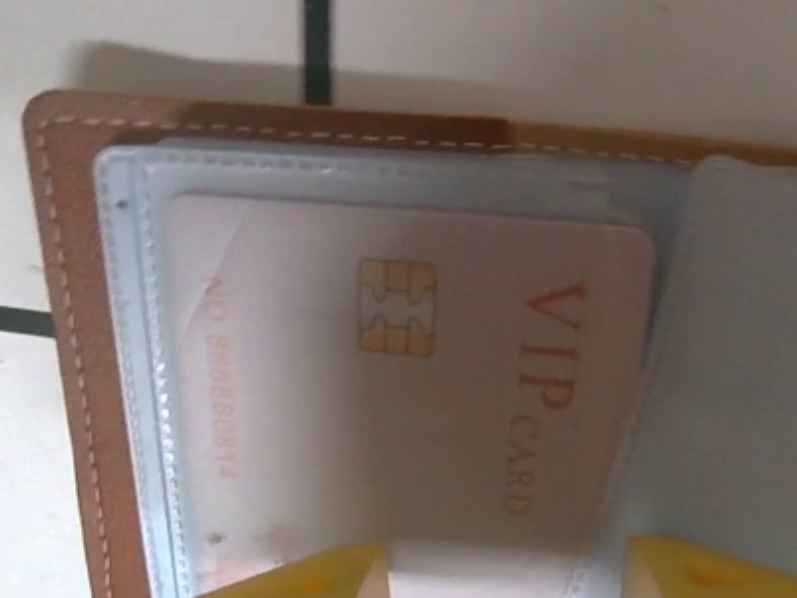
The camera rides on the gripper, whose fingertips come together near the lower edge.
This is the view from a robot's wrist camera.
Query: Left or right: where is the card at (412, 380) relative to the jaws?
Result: left
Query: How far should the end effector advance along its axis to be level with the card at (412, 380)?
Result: approximately 1.2 cm
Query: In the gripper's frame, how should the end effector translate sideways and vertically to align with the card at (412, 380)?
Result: left 1.1 cm; up 2.1 cm
